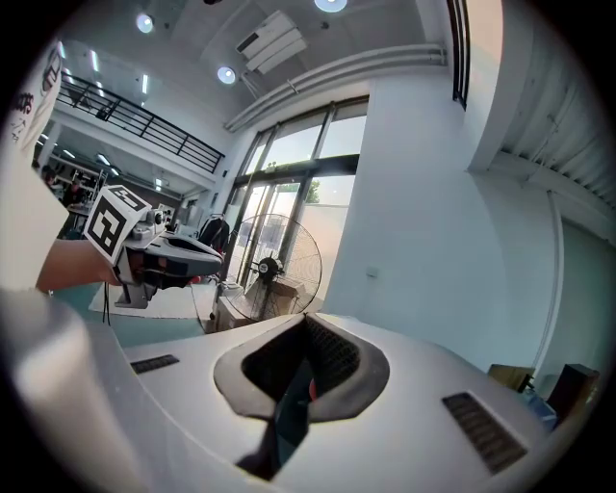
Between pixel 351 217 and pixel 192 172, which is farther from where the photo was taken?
pixel 192 172

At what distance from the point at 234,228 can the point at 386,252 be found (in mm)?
3149

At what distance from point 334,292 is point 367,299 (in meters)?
0.324

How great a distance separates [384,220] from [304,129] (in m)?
2.902

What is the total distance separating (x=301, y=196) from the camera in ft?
7.527

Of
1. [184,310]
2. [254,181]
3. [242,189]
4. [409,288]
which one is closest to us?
[409,288]

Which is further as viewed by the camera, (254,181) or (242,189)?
(242,189)

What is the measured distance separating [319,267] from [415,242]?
118.6 cm

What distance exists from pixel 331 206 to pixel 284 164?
1.475m

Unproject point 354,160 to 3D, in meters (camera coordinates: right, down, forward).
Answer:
(0.674, -1.218, 1.868)

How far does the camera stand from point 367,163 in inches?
58.02

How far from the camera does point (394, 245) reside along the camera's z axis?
1.192m

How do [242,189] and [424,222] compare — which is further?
[242,189]

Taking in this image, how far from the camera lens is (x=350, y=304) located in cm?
128.4

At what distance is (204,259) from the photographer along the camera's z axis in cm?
17.2

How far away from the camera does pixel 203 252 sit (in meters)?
0.197

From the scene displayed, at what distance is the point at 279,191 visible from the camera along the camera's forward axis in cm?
266.7

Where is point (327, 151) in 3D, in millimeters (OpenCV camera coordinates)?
(342, -1603, 2238)

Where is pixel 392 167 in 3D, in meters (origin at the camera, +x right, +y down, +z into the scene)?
(0.898, -0.829, 1.314)

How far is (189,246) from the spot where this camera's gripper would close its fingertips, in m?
0.211

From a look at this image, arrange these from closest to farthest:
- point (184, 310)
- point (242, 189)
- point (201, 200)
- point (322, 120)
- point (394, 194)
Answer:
point (394, 194), point (184, 310), point (322, 120), point (242, 189), point (201, 200)

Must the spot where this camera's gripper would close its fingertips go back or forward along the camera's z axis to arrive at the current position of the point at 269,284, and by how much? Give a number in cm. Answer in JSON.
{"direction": "forward", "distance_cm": 97.1}

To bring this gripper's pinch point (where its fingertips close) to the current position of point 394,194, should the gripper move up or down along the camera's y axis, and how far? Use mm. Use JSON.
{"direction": "up", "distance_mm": 543}

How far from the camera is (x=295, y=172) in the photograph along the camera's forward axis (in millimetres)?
2463

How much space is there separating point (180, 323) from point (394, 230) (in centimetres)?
259.6

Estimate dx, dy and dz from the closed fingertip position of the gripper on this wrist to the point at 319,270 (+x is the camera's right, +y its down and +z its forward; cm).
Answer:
(15.8, 28.2, 181.3)

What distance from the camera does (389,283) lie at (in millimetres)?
1150
